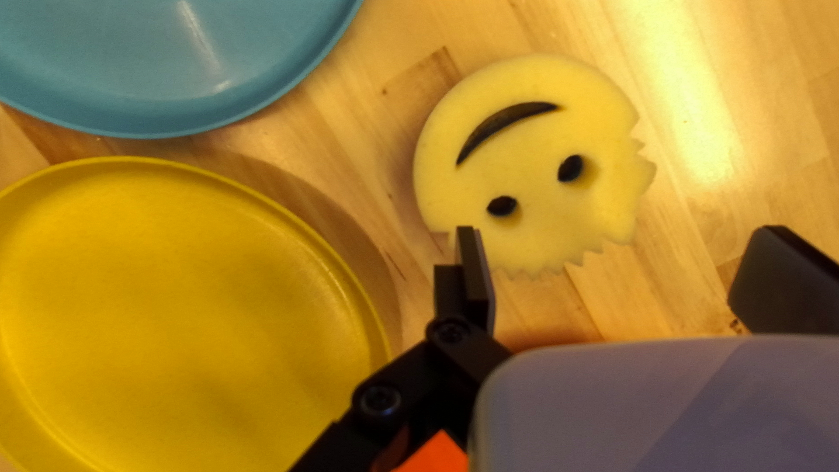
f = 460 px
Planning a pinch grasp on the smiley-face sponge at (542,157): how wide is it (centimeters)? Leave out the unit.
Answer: 10
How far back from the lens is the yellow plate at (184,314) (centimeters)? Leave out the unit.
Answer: 27
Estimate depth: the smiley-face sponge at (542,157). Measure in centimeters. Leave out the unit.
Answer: 20
